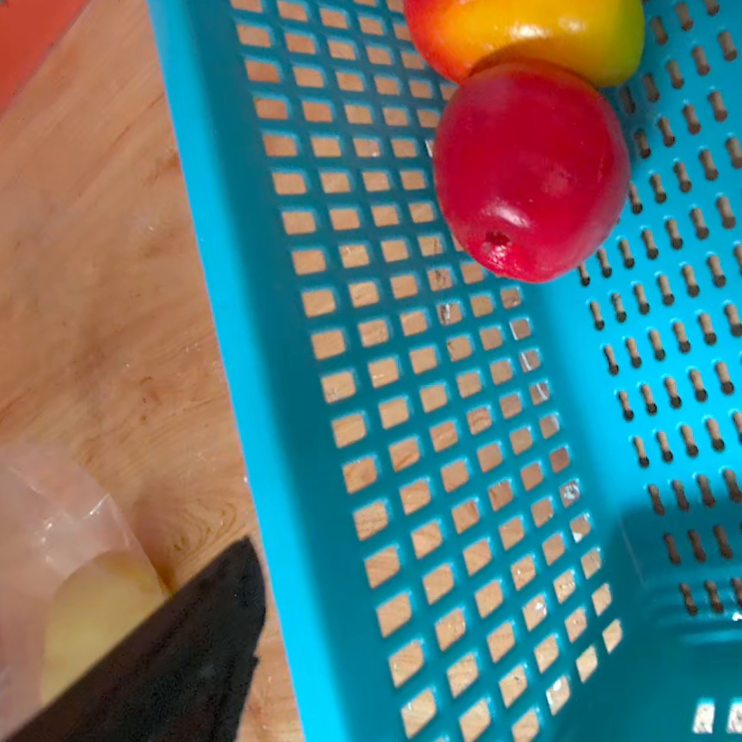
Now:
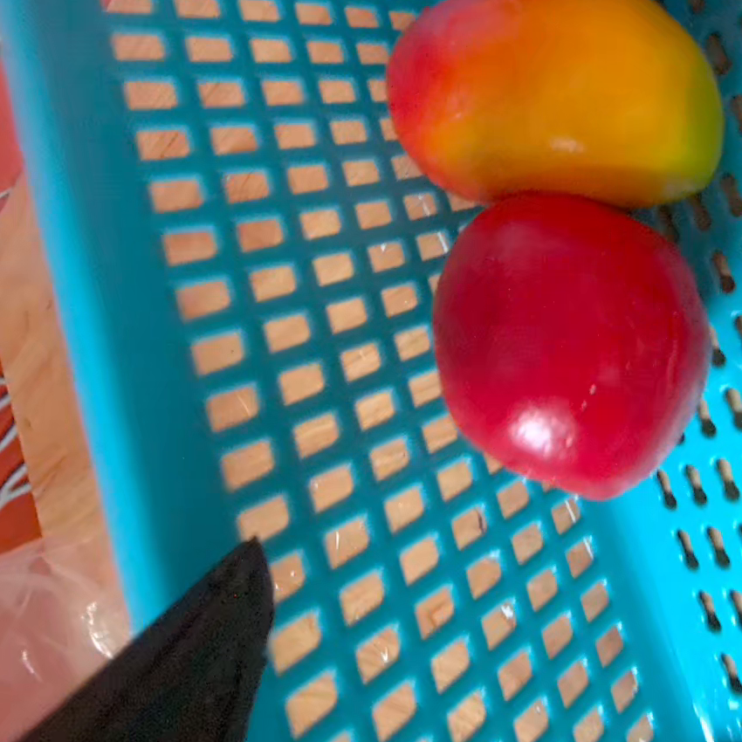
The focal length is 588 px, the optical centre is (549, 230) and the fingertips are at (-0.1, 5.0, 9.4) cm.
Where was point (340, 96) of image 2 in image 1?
[366, 0]
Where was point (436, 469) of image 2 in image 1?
[436, 303]
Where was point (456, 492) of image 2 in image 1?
[451, 323]
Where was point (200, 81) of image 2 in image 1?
out of view
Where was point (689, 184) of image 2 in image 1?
[620, 64]
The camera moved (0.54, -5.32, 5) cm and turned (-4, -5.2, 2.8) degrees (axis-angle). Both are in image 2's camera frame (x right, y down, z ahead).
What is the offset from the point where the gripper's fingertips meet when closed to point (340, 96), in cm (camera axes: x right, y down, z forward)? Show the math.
Same point in image 1: (366, 0)
Lens distortion: small, but non-square pixels can throw off triangulation
Depth ≈ 15.5 cm
Right of the camera ≈ -5.5 cm
Down from the camera ≈ -3.3 cm
Offset = (right, down, depth) - fingertips = (-5.5, -3.3, 15.5) - (-0.1, 5.0, 9.4) = (-5.4, -8.3, 6.1) cm
Between the fingers? no
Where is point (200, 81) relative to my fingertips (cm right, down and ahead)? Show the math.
Same point in image 1: out of view, so can't triangulate
Depth ≈ 13.4 cm
Right of the camera ≈ -8.0 cm
Down from the camera ≈ -3.2 cm
Offset = (right, down, depth) - fingertips = (-8.0, -3.2, 13.4) - (-0.1, 5.0, 9.4) = (-7.9, -8.2, 4.0) cm
Between the fingers? no
